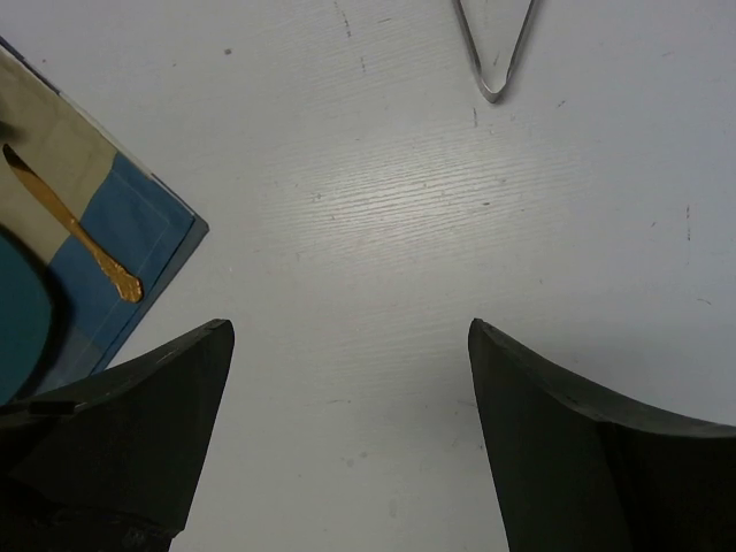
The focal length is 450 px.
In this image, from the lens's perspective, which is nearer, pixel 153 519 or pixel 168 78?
pixel 153 519

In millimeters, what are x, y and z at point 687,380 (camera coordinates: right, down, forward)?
(234, 71, 327)

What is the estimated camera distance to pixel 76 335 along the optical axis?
456 mm

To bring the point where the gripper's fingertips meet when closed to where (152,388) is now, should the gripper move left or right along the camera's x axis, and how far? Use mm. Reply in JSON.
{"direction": "left", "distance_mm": 41}

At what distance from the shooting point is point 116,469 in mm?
84

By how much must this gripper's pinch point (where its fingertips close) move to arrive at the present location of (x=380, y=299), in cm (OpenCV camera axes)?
(1.6, -0.3, 23.1)

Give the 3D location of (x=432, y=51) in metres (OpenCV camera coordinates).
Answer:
(0.052, -0.186, 0.360)

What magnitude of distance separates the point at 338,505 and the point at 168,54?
44.2 centimetres

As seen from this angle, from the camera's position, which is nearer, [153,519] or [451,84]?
[153,519]

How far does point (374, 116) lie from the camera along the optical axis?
374 millimetres

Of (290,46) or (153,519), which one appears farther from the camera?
(290,46)

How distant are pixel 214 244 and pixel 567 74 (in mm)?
326

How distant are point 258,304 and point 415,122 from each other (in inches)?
8.19

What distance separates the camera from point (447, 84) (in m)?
0.358

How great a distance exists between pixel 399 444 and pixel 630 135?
11.90 inches

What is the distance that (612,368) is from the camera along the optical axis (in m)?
0.339

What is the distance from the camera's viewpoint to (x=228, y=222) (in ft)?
1.347

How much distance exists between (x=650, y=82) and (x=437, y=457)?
0.331 meters

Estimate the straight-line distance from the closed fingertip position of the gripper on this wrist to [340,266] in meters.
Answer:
0.240

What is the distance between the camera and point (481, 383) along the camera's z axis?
13.7cm

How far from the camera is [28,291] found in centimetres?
44.4

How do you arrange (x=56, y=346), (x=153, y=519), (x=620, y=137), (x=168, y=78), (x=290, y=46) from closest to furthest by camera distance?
(x=153, y=519) < (x=620, y=137) < (x=290, y=46) < (x=168, y=78) < (x=56, y=346)

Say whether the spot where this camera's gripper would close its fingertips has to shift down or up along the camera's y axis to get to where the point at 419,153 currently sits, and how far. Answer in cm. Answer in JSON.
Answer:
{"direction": "up", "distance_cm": 12.2}

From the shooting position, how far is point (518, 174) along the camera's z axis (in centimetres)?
34.9

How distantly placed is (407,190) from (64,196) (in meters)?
0.348

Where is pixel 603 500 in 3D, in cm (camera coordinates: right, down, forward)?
(3.5, 3.2, 6.6)

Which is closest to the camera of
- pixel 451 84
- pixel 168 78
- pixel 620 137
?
pixel 620 137
